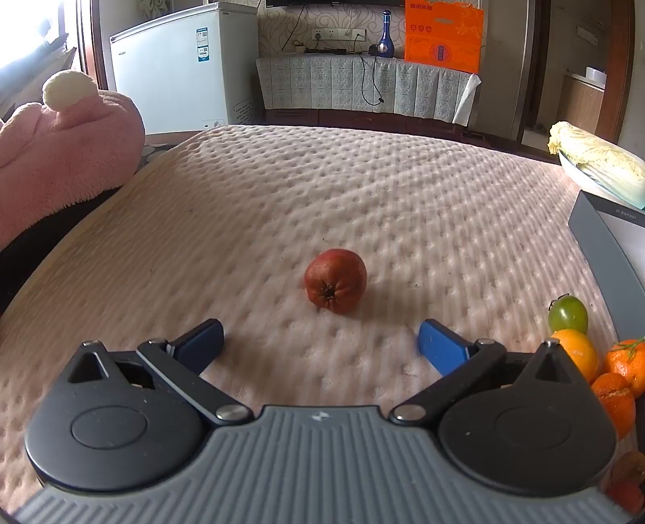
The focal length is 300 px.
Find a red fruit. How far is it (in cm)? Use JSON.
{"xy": [337, 275], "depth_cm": 15.1}
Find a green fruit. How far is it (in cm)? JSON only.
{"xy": [567, 313], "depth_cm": 13.0}
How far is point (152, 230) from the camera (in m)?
0.221
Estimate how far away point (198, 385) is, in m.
0.069
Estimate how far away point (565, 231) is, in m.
0.227
